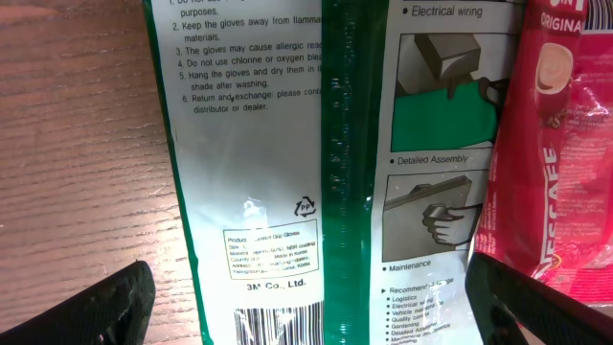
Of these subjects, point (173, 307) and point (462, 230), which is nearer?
point (462, 230)

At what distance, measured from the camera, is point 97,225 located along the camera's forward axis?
0.137 m

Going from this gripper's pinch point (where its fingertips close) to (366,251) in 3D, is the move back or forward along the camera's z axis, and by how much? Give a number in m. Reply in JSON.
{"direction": "forward", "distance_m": 0.028}

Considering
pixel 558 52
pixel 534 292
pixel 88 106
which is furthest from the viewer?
pixel 88 106

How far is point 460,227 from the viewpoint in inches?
4.94

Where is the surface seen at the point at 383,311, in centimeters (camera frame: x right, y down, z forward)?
(3.4, 6.1, 13.3)

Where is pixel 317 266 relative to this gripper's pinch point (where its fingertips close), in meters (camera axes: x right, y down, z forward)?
(0.006, 0.003, 0.027)

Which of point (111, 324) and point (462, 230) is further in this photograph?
point (462, 230)

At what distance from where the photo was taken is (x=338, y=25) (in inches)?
3.60

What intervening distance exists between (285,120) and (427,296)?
0.320 ft

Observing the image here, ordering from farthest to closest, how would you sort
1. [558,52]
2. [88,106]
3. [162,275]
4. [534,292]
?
1. [162,275]
2. [88,106]
3. [558,52]
4. [534,292]

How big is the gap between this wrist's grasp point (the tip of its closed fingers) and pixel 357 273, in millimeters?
38

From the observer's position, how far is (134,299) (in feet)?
0.277

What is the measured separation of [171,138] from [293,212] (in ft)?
0.158

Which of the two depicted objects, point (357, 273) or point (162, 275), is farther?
point (162, 275)

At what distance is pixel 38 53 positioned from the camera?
0.388 feet

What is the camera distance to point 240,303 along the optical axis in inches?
4.84

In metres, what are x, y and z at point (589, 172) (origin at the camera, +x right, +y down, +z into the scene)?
(0.120, 0.001, 0.130)

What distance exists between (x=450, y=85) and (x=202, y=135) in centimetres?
8.3

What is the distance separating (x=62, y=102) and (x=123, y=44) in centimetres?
3.4

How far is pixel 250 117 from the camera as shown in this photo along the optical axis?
0.099 m

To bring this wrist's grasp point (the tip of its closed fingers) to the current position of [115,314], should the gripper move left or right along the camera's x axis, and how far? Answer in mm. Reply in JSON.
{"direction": "left", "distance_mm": 46}

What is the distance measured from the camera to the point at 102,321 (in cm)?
7.1

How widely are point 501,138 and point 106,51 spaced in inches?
6.00

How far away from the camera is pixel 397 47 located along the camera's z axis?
0.095 m

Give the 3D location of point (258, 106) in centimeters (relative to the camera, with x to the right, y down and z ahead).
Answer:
(-1.4, -2.0, 9.8)

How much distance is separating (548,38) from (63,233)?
201 mm
